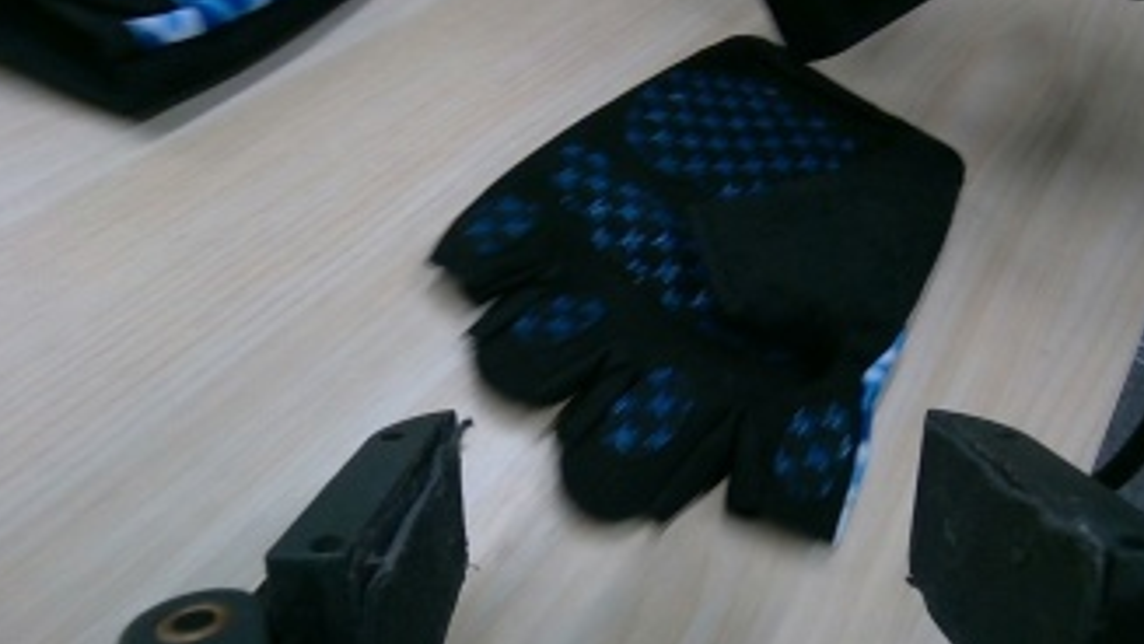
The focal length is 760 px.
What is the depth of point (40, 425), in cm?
12.1
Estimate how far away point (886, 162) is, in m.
0.18
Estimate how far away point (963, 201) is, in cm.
19.6
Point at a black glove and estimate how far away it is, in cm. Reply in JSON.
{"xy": [711, 271], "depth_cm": 14.9}
